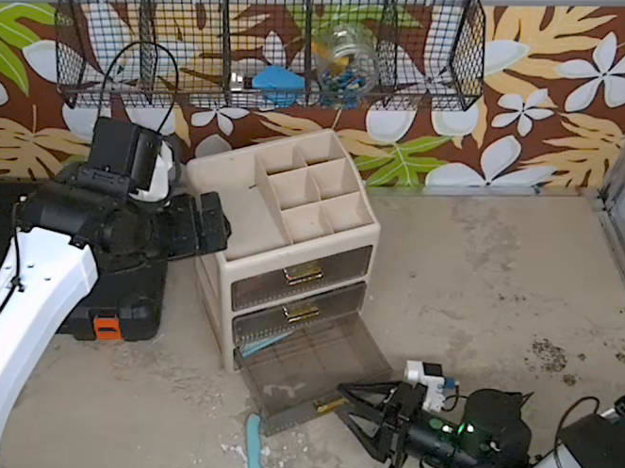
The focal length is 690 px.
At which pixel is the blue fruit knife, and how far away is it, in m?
(255, 454), 0.920 m
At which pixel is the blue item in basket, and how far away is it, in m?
(278, 83), 0.969 m
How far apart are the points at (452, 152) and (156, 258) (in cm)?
67.4
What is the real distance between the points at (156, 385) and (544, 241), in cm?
70.5
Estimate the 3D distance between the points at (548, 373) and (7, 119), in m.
0.94
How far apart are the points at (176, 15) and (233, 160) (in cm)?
24.6
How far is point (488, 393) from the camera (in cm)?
74.8
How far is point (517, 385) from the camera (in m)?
1.00
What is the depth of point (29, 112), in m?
1.15
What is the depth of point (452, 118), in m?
1.15
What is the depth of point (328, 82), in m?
0.98
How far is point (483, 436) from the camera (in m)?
0.72
